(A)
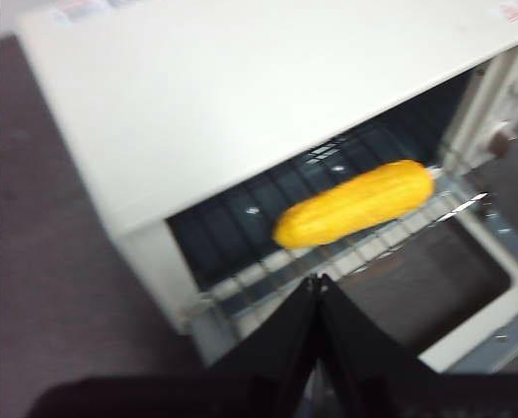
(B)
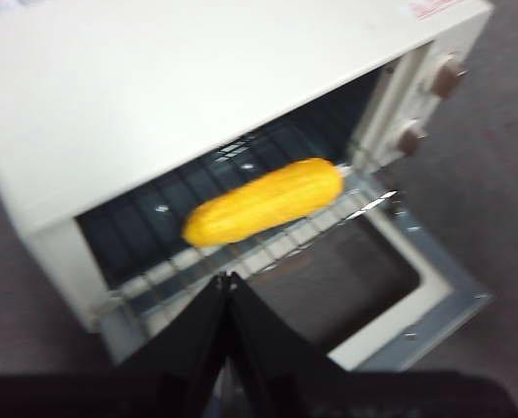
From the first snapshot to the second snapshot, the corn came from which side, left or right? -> right
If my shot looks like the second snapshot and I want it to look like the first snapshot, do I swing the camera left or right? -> left
